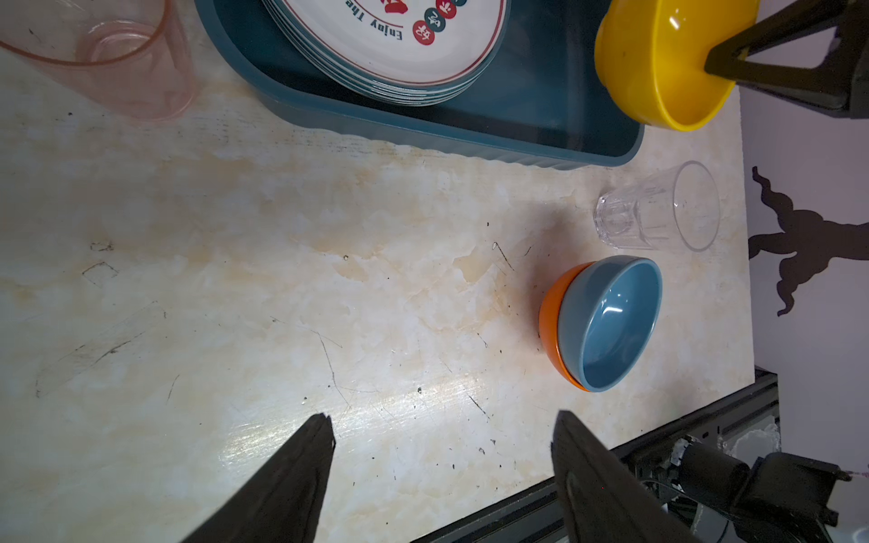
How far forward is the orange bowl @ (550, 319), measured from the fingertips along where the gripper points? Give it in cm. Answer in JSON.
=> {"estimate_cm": 15.6}
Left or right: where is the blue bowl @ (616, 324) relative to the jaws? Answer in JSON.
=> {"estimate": "right"}
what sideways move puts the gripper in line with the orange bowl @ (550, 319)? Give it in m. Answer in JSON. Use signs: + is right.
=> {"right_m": 0.102}
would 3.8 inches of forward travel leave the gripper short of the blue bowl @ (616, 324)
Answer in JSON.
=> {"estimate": true}
